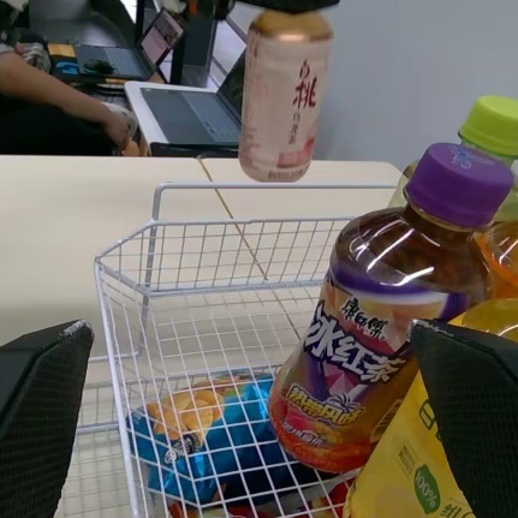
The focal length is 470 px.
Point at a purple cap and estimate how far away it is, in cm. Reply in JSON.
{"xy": [458, 183], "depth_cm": 15.0}
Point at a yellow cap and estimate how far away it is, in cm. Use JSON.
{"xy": [502, 125], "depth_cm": 24.5}
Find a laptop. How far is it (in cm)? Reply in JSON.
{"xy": [196, 119], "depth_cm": 126.5}
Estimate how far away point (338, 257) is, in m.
0.187
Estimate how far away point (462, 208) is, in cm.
15.3
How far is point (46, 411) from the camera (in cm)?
7.5
